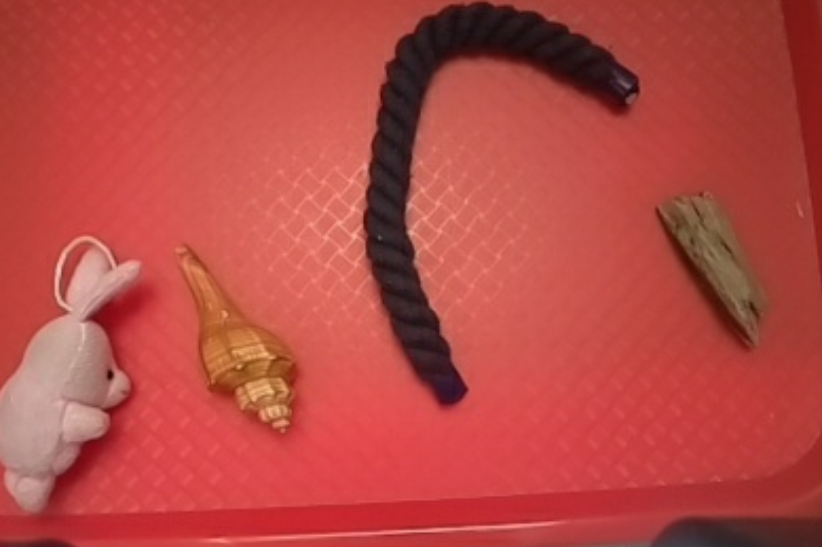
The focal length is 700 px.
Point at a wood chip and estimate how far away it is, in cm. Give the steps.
Position in the image: (713, 262)
Endpoints: (678, 197), (760, 320)
Apparent span = √((760 − 678)² + (320 − 197)²) = 148 px
Real span ≈ 6.1 cm
Distance from the camera = focal length × real span ÷ apparent span = 700 × 6.1 ÷ 148 = 28.9 cm
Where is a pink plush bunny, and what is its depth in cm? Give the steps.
Position in the image: (60, 387)
Endpoints: (13, 500), (123, 262)
Apparent span = √((123 − 13)² + (500 − 262)²) = 262 px
Real span ≈ 10.5 cm
Distance from the camera = focal length × real span ÷ apparent span = 700 × 10.5 ÷ 262 = 28.1 cm
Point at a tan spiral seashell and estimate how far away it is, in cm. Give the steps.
Position in the image: (235, 355)
Endpoints: (203, 368), (251, 321)
Apparent span = √((251 − 203)² + (368 − 321)²) = 67 px
Real span ≈ 2.7 cm
Distance from the camera = focal length × real span ÷ apparent span = 700 × 2.7 ÷ 67 = 28.2 cm
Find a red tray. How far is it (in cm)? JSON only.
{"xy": [345, 516], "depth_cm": 27.9}
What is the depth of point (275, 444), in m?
0.289
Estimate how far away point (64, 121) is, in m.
0.305
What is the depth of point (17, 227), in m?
0.301
